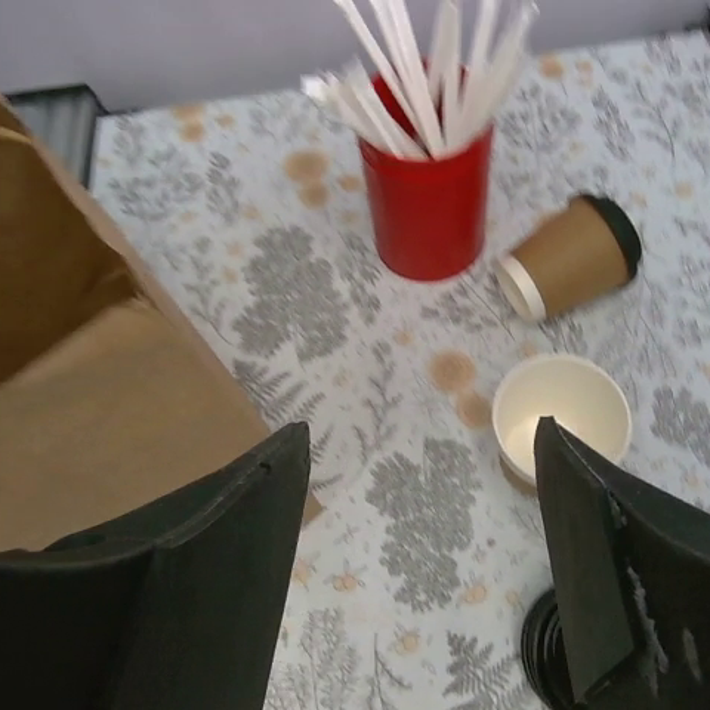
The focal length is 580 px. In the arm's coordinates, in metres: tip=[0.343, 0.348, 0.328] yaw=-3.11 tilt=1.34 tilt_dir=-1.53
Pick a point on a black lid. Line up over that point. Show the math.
Black lid: at (543, 657)
Spot straight below the gripper: (439, 580)
Offset right in the picture ≈ 0.065 m
Offset up in the picture ≈ -0.051 m
Picture right, in the arm's axes = (cos(yaw), sin(yaw)) = (cos(-3.11), sin(-3.11)) = (-1.000, -0.032)
Picture up, in the arm's axes = (-sin(yaw), cos(yaw)) = (0.032, -1.000)
Move = offset right × picture right + offset up × picture up = 0.065 × (-1.000, -0.032) + (-0.051) × (0.032, -1.000) = (-0.067, 0.049) m
New position = tip + move = (0.343, 0.348) + (-0.067, 0.049) = (0.276, 0.397) m
Distance to move = √((-0.067)² + 0.049²) = 0.083 m
Lined up already (within 0.02 m)? 0.083 ≥ 0.02, so no
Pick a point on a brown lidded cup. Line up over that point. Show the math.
Brown lidded cup: at (568, 255)
Spot straight below the gripper: (439, 580)
Offset right in the picture ≈ 0.105 m
Offset up in the picture ≈ 0.235 m
Picture right, in the arm's axes = (cos(yaw), sin(yaw)) = (cos(-3.11), sin(-3.11)) = (-1.000, -0.032)
Picture up, in the arm's axes = (-sin(yaw), cos(yaw)) = (0.032, -1.000)
Move = offset right × picture right + offset up × picture up = 0.105 × (-1.000, -0.032) + 0.235 × (0.032, -1.000) = (-0.097, -0.238) m
New position = tip + move = (0.343, 0.348) + (-0.097, -0.238) = (0.246, 0.110) m
Distance to move = √((-0.097)² + (-0.238)²) = 0.257 m
Lined up already (within 0.02 m)? 0.257 ≥ 0.02, so no
